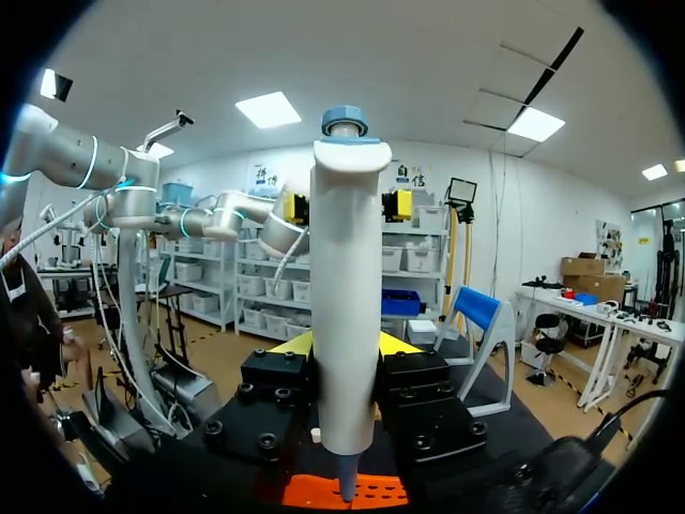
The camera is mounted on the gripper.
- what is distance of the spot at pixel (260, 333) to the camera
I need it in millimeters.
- around 2390 millimeters
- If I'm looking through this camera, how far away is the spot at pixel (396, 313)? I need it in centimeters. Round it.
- around 207 centimeters
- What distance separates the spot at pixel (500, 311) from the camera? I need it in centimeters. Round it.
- around 34 centimeters
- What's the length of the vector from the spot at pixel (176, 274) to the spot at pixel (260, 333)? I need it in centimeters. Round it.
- around 179 centimeters
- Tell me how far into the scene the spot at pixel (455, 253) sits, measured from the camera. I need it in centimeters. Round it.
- around 250 centimeters
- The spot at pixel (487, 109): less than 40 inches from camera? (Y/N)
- N
